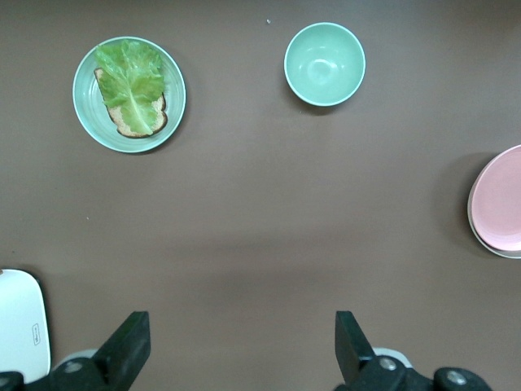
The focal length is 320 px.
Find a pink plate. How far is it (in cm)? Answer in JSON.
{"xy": [501, 199], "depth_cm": 57.3}
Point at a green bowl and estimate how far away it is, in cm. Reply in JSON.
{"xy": [325, 64], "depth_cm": 55.9}
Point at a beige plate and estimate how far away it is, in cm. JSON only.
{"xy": [474, 230], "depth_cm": 56.3}
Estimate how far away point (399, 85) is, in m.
0.57
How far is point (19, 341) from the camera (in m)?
0.55
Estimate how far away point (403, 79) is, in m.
0.57
